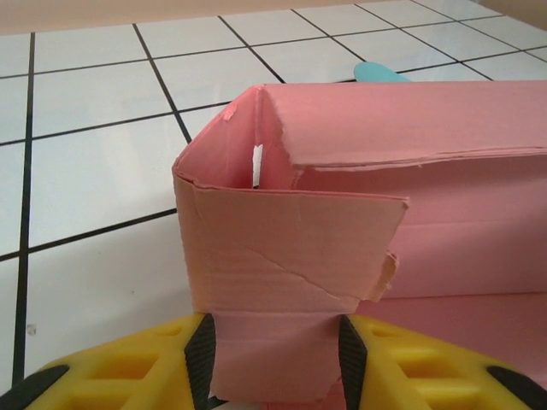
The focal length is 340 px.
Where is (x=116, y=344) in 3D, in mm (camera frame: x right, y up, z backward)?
(-33, -29, -72)

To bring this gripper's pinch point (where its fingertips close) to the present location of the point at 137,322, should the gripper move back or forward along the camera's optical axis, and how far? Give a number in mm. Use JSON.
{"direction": "forward", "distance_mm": 50}

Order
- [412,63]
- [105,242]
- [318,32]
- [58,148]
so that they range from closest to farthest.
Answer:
1. [105,242]
2. [58,148]
3. [412,63]
4. [318,32]

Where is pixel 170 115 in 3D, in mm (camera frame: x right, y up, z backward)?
(-76, 69, -254)

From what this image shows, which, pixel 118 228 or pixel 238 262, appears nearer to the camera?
pixel 238 262

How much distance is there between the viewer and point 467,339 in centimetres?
14.3

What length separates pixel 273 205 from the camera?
0.069m

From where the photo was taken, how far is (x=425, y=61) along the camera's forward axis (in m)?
0.350

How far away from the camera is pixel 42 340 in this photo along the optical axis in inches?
5.36

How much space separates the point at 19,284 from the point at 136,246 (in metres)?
0.052

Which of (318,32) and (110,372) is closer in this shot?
(110,372)

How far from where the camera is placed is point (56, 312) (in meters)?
0.145

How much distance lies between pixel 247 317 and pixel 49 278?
0.117 m

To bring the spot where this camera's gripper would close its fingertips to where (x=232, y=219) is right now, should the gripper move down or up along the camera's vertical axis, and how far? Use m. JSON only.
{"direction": "up", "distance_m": 0.031}

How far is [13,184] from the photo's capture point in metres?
0.196

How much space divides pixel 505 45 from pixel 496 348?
0.400 m

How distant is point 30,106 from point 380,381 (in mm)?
299

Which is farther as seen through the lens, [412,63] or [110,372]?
[412,63]

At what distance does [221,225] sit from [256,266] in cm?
1.4

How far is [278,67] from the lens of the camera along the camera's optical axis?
0.320 m

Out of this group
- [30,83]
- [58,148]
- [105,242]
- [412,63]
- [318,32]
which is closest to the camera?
[105,242]

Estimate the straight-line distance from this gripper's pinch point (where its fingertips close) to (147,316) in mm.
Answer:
77

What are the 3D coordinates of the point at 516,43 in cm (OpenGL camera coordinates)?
(29.3, 19.6, -40.1)

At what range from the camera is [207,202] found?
0.069 meters

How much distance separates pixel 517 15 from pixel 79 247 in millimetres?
651

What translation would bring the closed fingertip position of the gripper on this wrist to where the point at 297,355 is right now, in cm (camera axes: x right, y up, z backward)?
(0.6, -1.1, -0.8)

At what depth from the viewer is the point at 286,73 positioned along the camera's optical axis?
313 mm
